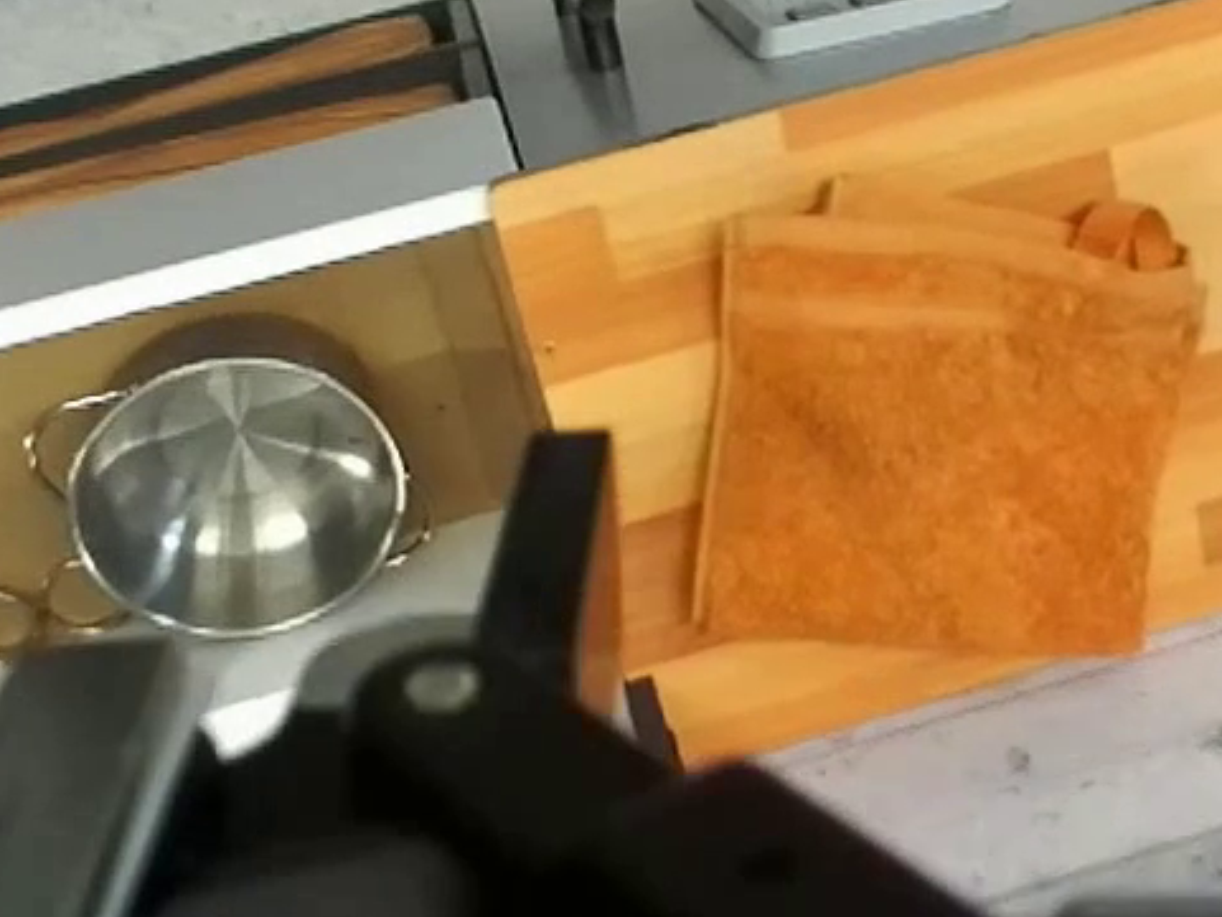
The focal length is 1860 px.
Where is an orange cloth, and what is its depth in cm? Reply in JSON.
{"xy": [956, 359], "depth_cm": 68.4}
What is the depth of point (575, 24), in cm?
81.5
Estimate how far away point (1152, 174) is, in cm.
69.2
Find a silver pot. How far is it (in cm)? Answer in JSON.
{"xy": [232, 486], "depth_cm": 72.9}
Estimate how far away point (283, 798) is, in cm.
11.1
